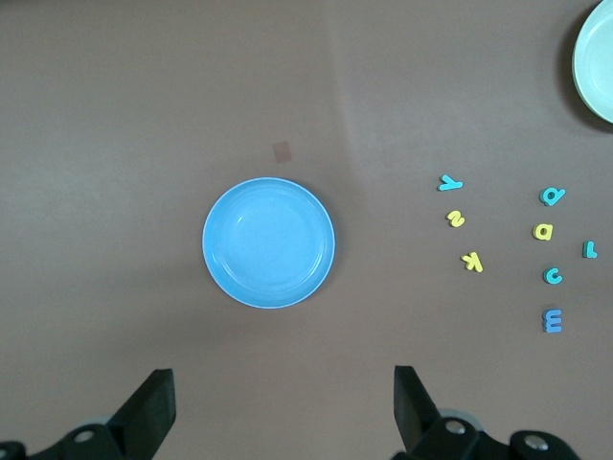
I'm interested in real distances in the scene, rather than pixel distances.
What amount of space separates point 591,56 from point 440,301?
420 mm

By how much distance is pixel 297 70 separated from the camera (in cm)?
55.1

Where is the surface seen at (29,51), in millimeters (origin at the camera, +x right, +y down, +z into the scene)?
(-422, -275, 555)

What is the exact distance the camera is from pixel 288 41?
21.53 inches

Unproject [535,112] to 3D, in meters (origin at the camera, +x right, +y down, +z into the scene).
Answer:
(0.340, -0.182, 0.552)

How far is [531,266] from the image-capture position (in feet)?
1.893

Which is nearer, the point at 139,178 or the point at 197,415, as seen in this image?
the point at 139,178

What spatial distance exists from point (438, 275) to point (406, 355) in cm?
13.9

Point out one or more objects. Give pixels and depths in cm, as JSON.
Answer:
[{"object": "blue plate", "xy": [270, 242], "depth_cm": 57.4}]

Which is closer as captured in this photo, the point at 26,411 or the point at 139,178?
the point at 139,178

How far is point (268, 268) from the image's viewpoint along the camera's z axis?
57.8cm

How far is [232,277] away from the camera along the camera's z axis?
0.576m

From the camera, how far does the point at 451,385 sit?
0.601m

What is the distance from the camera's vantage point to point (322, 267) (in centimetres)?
56.6

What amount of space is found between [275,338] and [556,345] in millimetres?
452

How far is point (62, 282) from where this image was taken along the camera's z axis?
593mm

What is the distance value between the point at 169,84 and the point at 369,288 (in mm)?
438

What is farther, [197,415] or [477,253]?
[197,415]
